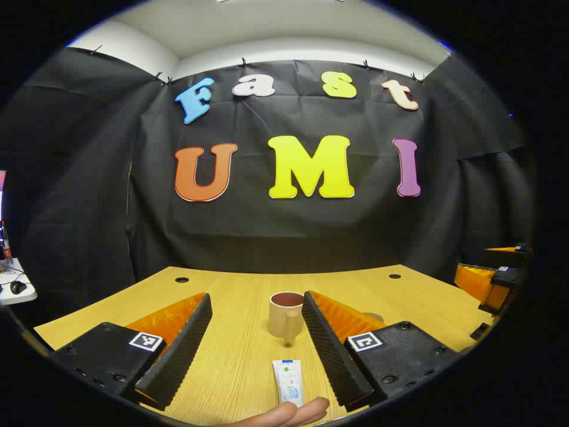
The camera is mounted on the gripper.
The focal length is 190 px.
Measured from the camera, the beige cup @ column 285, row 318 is 0.306 meters away.
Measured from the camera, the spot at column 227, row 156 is 0.756 meters away.
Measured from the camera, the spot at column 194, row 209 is 0.731 meters away.
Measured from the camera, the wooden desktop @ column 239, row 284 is 0.600 meters away.
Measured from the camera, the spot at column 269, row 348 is 0.276 meters away.
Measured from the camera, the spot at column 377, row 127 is 0.750 meters away.
